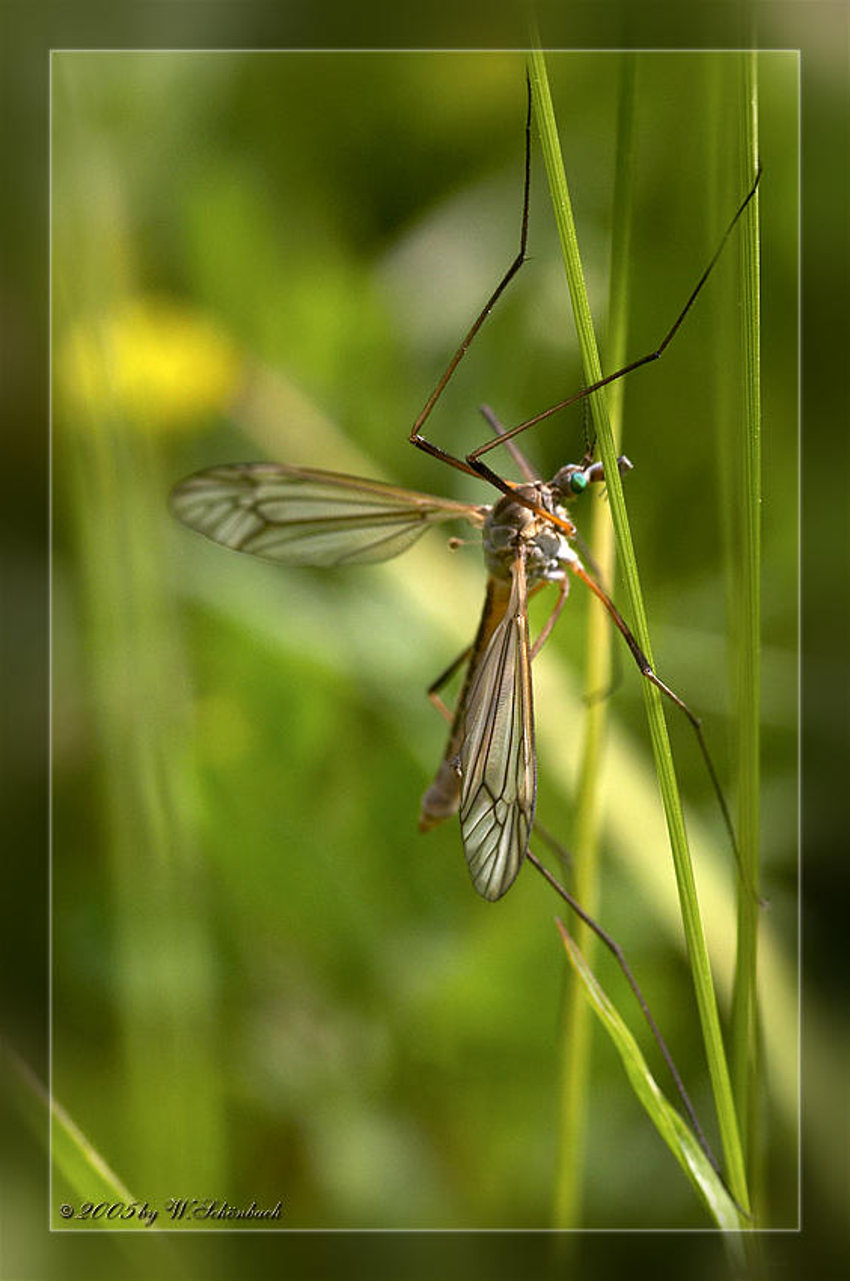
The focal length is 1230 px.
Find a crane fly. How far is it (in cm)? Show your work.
Location: (510, 558)
Opposite edges: (516, 877), (528, 106)
Span in the image = sqrt((528 - 516)**2 + (877 - 106)**2) = 771 px
Physical span ~ 4.8 cm
Depth = focal length * physical span / span in the image = 1230 * 4.8 / 771 = 7.7 cm
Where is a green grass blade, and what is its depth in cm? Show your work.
Location: (638, 629)
Opposite edges: (538, 50), (746, 1198)
Span in the image = sqrt((746 - 538)**2 + (1198 - 50)**2) = 1167 px
Physical span ~ 5.7 cm
Depth = focal length * physical span / span in the image = 1230 * 5.7 / 1167 = 6.0 cm
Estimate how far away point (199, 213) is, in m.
0.11
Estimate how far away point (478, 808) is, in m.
0.07
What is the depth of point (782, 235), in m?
0.10
